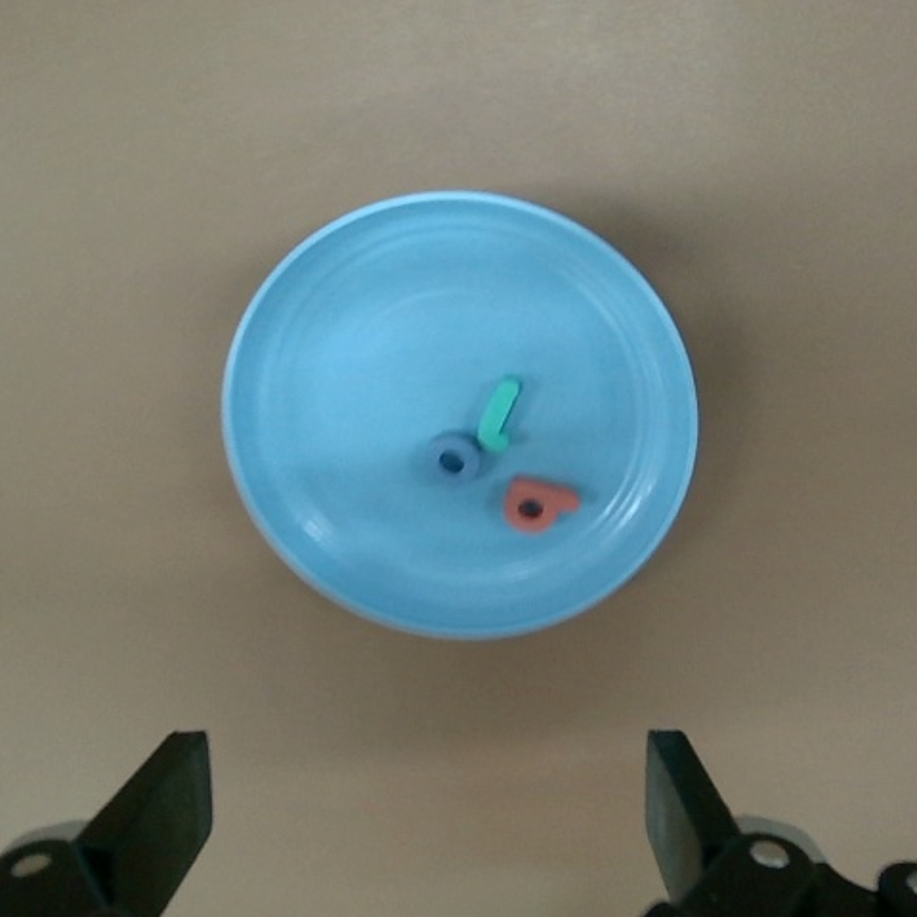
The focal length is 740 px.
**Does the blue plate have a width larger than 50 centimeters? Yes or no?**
No.

